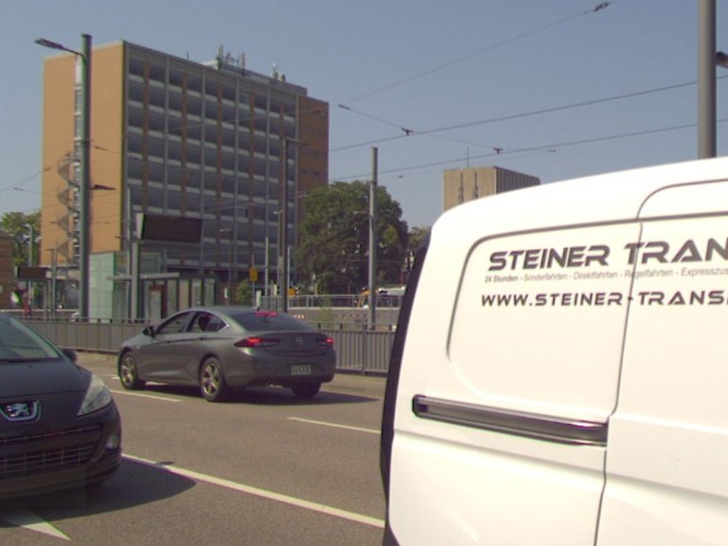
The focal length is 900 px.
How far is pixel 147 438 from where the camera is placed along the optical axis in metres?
10.3

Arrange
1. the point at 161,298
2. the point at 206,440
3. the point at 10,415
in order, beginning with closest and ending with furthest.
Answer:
the point at 10,415 < the point at 206,440 < the point at 161,298

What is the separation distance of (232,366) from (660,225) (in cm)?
1211

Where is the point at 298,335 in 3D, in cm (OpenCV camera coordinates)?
(-88, 85, 1302)

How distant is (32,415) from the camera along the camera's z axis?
21.8ft

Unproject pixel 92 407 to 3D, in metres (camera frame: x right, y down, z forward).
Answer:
(-1.92, 0.95, 6.98)

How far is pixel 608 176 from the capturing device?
7.47ft

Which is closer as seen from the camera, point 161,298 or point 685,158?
point 685,158

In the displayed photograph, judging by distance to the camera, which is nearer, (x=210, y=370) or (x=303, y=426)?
(x=303, y=426)

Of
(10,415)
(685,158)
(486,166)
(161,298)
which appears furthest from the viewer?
(161,298)

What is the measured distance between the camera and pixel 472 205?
264cm

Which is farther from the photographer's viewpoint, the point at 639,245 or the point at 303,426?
the point at 303,426

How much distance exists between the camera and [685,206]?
2034 mm

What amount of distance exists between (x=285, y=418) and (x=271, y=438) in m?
2.03

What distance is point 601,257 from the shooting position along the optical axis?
87.6 inches

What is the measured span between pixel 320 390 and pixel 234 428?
2033mm

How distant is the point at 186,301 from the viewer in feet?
145

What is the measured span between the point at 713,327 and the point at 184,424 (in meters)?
10.3

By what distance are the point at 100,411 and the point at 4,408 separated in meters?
0.88

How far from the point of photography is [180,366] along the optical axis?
14.8 m

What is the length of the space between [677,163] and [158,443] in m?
8.63

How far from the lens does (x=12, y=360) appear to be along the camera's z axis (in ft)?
23.8

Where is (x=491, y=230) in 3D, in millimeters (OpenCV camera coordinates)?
(366, -120, 2567)
